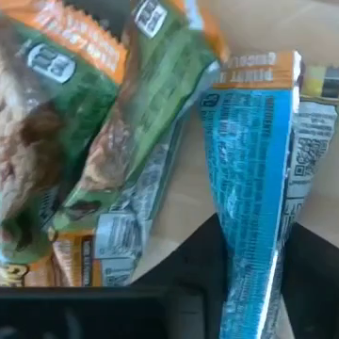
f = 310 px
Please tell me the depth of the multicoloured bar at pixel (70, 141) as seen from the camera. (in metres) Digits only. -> 0.095
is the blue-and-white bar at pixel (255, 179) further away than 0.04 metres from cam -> yes
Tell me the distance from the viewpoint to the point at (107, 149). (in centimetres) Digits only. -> 9.1
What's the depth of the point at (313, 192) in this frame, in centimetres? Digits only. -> 9.5
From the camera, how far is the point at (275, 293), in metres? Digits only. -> 0.087
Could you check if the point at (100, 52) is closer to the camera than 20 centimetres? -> yes
